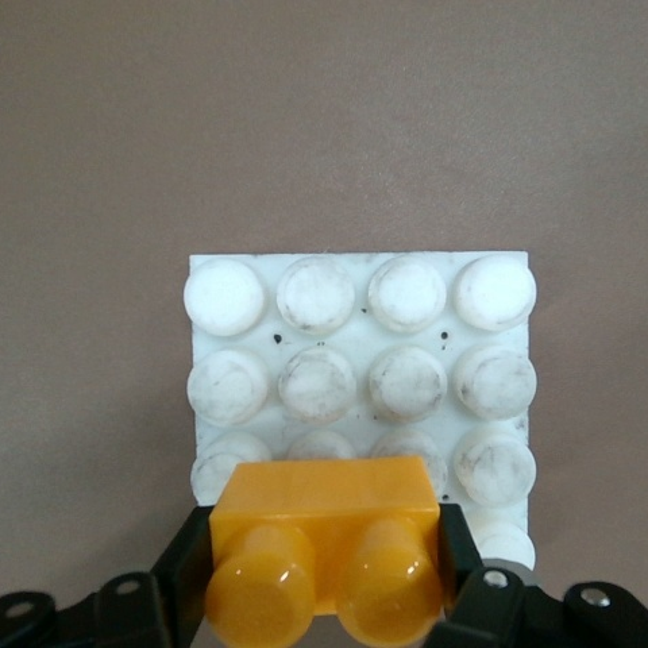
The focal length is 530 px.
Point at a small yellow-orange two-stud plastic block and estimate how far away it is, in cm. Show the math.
Location: (313, 539)
Endpoints: (214, 553), (437, 551)
Apparent span = √((437 - 214)² + (553 - 551)²) = 223 px
True span ≈ 5.9 cm
Distance from the camera = focal length · true span / apparent span = 530 · 5.9 / 223 = 14.0 cm
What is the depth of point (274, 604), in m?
0.123
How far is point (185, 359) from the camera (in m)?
0.202
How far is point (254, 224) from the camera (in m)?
0.200
